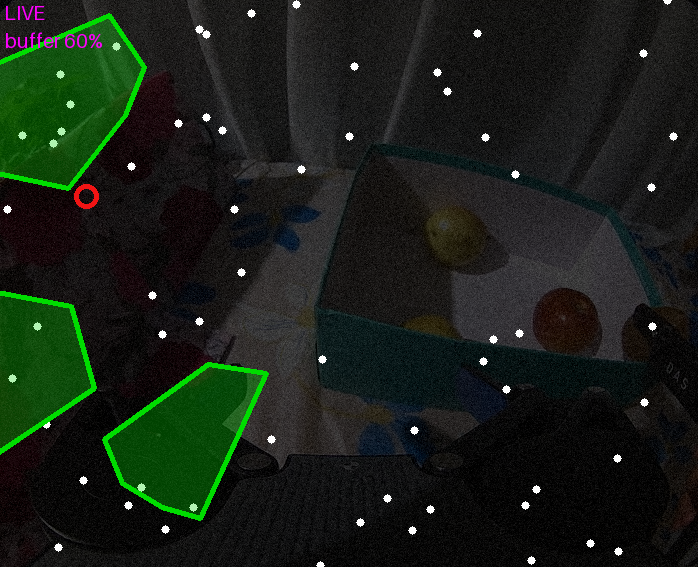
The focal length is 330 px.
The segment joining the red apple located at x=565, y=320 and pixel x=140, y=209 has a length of 41.4 centimeters.
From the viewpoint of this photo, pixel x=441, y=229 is 30.9 centimeters away.
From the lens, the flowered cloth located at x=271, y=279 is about 32.2 centimeters away.
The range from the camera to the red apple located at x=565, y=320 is 24.6 centimeters.
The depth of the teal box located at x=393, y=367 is 19.8 centimeters.
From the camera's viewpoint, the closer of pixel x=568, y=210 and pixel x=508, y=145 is pixel x=568, y=210.
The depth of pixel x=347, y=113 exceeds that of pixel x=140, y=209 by 11.4 centimeters.
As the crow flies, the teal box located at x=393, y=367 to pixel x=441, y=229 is 16.7 centimeters.
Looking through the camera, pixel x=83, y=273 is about 19.5 centimeters away.
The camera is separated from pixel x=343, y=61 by 32.1 centimeters.
